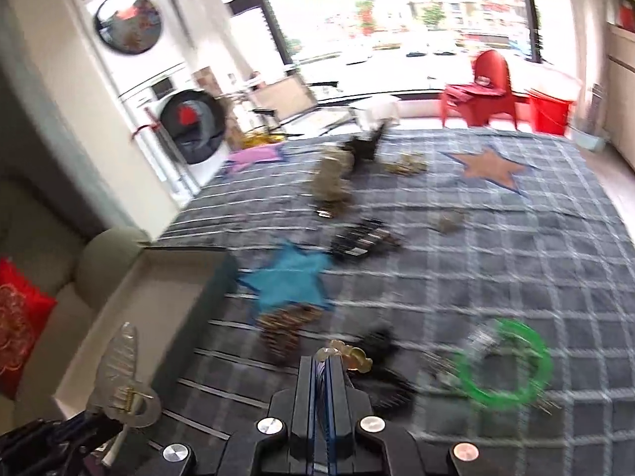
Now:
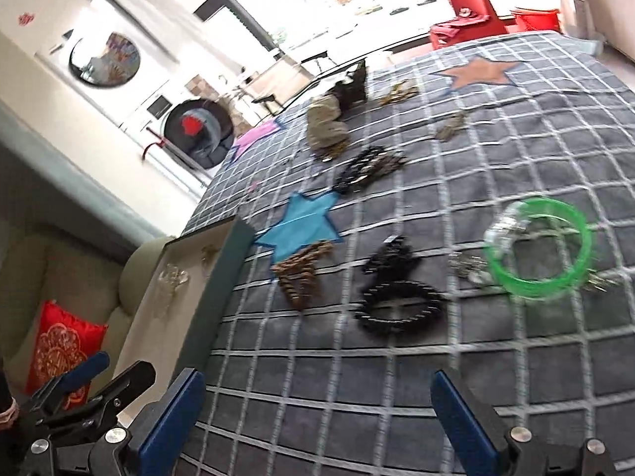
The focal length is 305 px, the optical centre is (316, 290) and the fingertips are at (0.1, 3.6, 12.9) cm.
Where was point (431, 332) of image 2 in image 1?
[397, 417]
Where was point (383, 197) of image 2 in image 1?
[375, 277]
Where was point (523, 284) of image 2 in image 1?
[485, 396]
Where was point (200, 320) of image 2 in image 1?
[176, 348]
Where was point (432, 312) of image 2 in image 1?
[404, 402]
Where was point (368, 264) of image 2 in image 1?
[350, 340]
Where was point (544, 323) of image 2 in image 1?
[493, 426]
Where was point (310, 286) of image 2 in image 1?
[293, 348]
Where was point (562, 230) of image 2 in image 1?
[527, 350]
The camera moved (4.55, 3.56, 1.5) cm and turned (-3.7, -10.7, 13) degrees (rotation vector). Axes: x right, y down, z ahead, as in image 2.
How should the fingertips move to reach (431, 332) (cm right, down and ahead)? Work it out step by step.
Same point in image 1: (397, 417)
Lens distortion: too large to triangulate
Estimated depth ≈ 18.8 cm
Right of the camera ≈ 7.5 cm
Down from the camera ≈ 2.8 cm
Offset = (right, down, depth) - fingertips = (7.5, 2.8, 18.8) - (0.1, 3.6, 12.9) = (7.4, -0.8, 5.9) cm
Between the fingers? no
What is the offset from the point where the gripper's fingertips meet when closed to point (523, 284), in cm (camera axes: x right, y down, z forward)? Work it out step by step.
Same point in image 1: (485, 396)
Lens distortion: too large to triangulate
Estimated depth ≈ 14.7 cm
Right of the camera ≈ 12.0 cm
Down from the camera ≈ -0.3 cm
Offset = (right, down, depth) - fingertips = (12.0, -0.3, 14.7) - (0.1, 3.6, 12.9) = (11.9, -3.9, 1.8) cm
Between the fingers? no
